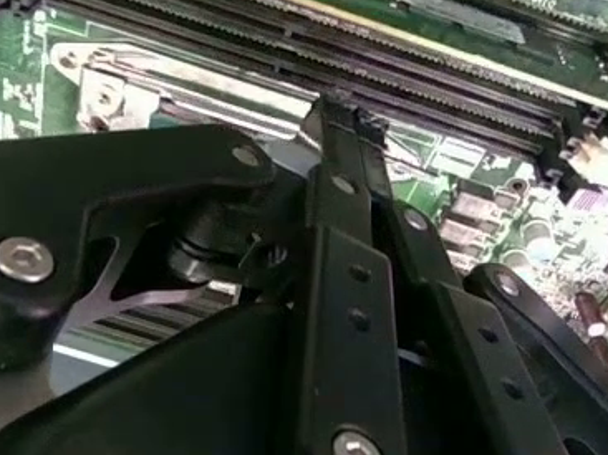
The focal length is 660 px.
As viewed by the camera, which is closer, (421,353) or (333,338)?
(333,338)

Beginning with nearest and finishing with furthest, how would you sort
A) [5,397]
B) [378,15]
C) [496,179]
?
[5,397] < [378,15] < [496,179]

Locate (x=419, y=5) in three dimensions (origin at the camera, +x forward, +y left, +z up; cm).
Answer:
(12.9, -2.3, 4.4)

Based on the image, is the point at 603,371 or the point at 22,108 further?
the point at 22,108

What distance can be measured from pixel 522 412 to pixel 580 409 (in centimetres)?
2.6

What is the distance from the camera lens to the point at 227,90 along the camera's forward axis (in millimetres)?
169

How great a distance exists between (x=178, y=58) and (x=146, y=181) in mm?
83

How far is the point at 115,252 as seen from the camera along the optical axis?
0.095m

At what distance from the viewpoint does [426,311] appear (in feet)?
0.327

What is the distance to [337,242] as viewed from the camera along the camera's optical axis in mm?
95

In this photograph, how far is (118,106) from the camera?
17.1cm

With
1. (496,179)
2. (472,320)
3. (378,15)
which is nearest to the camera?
(472,320)

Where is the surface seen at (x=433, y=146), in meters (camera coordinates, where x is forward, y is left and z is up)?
(0.176, -0.034, 0.022)

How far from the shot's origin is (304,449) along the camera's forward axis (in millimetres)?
62

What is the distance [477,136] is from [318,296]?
100 millimetres

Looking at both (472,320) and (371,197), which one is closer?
(472,320)

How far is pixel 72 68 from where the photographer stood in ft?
0.559

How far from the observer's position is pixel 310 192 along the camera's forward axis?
112mm

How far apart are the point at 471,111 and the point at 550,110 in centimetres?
1.9

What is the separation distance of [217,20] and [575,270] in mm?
128

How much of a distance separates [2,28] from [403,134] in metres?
0.109

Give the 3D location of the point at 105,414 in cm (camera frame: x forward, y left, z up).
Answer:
(6.4, 1.9, -1.8)

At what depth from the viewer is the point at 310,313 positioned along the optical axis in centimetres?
8.0
